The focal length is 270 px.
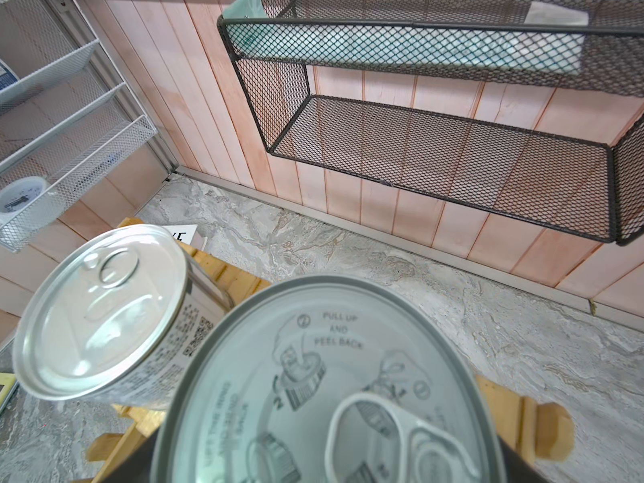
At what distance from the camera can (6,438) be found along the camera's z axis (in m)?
0.435

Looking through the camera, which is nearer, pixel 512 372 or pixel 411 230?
pixel 512 372

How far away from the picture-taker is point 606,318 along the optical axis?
0.401 metres

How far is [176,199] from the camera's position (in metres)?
0.683

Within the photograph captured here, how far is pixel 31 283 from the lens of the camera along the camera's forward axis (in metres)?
0.565

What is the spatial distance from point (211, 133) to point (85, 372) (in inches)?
22.21

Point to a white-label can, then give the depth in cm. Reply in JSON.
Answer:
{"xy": [108, 313], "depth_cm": 11.9}

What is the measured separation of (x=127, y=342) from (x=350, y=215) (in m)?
0.494

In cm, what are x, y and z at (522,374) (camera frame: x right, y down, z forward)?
(28.3, 17.5, 37.9)

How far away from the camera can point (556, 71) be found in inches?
5.94

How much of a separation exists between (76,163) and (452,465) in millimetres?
740

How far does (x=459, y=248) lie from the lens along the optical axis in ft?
1.596

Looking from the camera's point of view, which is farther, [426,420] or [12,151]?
[12,151]

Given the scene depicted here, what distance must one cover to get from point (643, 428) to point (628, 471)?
0.180 ft

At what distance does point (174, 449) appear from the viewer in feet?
0.207

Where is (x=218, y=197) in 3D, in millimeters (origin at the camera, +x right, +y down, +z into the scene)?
(-255, -103, 668)

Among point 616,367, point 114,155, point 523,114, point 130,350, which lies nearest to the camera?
point 130,350

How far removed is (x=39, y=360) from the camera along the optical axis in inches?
4.38

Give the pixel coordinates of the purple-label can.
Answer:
[322,376]
